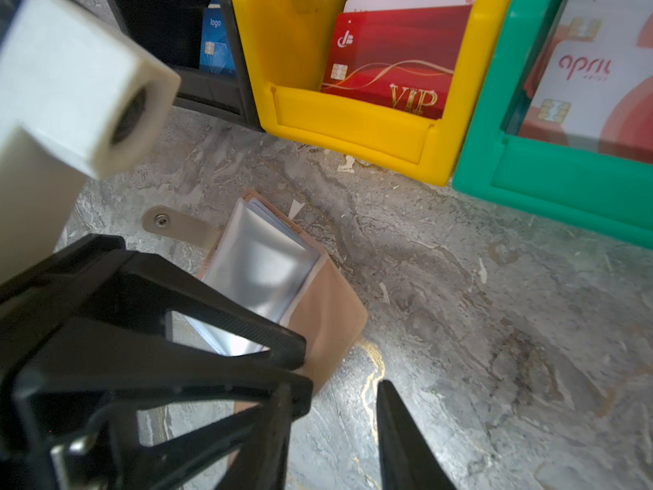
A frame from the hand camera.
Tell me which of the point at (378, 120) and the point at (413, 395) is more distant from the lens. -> the point at (413, 395)
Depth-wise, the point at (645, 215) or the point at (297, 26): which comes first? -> the point at (645, 215)
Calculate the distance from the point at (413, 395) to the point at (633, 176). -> 13.6 cm
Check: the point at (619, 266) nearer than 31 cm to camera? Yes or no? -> yes
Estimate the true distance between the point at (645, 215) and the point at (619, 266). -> 3.8 cm
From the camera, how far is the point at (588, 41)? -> 12.3 cm
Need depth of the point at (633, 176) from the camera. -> 9.8 cm
